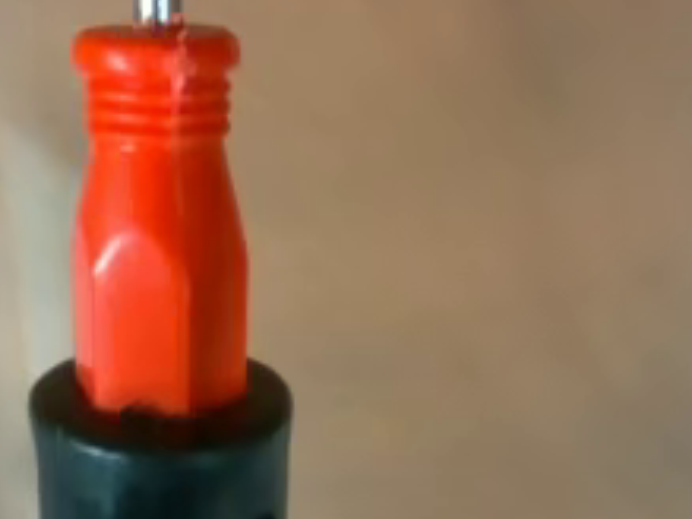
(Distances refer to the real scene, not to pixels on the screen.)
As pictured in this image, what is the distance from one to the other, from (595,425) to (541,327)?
21 mm

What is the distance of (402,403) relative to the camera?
19.4 centimetres

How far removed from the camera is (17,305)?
0.640ft

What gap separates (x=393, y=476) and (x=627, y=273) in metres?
0.055

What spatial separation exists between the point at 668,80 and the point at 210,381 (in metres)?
0.132

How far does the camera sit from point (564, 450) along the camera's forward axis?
19.3cm

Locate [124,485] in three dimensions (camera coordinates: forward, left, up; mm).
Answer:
(66, 15, -15)

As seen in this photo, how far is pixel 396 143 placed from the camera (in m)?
0.186

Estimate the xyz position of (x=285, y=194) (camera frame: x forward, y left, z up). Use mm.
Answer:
(189, 11, 11)

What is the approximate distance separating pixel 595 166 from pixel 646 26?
2.3 cm

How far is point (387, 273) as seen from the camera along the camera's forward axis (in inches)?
7.48

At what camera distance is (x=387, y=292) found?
19.0cm

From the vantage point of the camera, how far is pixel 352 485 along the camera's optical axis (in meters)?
0.197

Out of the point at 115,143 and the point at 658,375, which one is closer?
the point at 115,143

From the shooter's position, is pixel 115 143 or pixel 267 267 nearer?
pixel 115 143

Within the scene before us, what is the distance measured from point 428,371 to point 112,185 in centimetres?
13.0

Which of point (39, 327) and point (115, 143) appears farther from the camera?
point (39, 327)

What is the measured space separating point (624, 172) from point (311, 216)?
5.3cm

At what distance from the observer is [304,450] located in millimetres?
196

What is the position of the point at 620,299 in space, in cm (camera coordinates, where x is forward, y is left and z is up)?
(18.8, -4.6, -0.7)

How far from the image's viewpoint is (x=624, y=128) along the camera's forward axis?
184 mm
